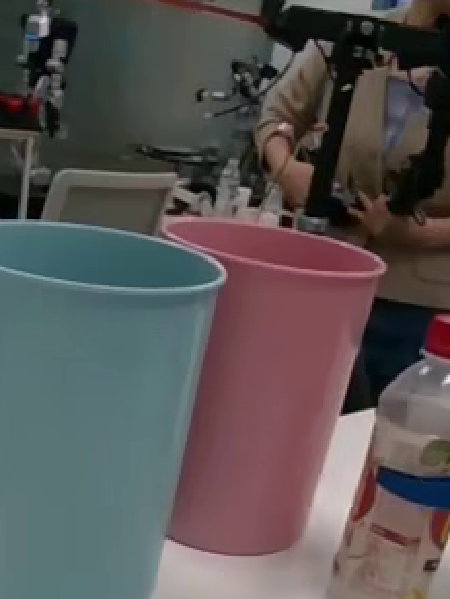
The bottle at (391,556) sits 0.503 m from the camera.
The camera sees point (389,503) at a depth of 0.495 m.
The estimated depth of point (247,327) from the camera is 0.516 m.
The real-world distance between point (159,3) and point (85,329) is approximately 6.063 m.
